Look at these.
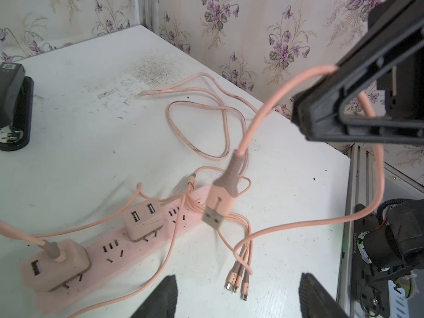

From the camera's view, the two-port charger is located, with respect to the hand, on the left.
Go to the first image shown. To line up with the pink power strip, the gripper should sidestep left.
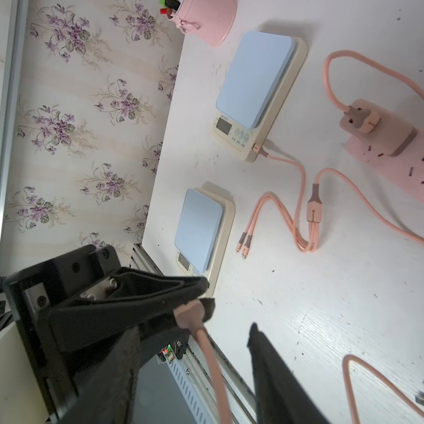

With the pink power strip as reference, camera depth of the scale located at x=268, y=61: farther.
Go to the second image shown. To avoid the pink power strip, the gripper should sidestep left.
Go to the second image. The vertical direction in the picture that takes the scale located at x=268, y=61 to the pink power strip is down.
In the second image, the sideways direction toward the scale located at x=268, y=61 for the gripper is right.
